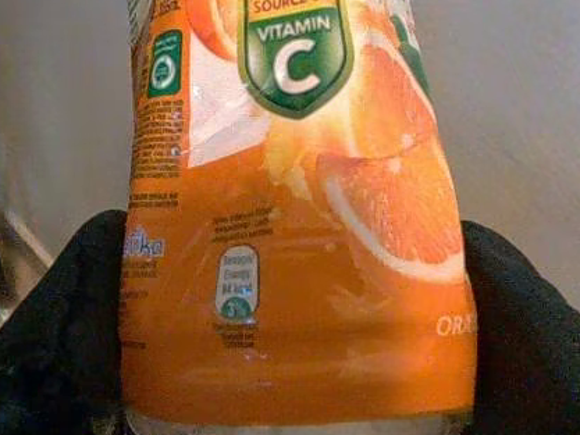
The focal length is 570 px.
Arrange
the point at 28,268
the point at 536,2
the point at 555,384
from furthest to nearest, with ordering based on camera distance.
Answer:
the point at 28,268
the point at 536,2
the point at 555,384

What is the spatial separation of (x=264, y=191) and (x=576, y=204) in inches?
7.61

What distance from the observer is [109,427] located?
69 mm

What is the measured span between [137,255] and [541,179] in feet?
0.65

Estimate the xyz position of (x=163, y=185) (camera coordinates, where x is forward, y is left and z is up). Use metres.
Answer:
(0.075, 0.017, 0.004)

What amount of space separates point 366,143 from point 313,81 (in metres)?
0.01

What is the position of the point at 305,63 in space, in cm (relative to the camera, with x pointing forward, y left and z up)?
(7.5, -0.2, 2.1)

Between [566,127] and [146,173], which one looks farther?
[566,127]

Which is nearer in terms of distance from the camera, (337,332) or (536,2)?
(337,332)

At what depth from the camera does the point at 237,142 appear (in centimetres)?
7.3

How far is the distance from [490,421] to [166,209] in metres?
0.05

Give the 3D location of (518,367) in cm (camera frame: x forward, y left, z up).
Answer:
(7.1, -2.7, -1.8)

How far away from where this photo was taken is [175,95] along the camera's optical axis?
0.253ft

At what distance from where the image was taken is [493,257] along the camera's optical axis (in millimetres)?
80

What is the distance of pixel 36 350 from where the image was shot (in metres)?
0.06

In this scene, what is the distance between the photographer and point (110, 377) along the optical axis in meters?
0.07

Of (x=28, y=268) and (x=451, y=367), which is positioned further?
(x=28, y=268)

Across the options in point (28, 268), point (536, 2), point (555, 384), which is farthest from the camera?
point (28, 268)

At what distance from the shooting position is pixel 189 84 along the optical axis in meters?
0.08

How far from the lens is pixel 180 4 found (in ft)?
0.26

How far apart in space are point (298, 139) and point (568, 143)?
17.7 centimetres

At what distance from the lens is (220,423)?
6.8cm

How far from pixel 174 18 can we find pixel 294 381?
5.3cm
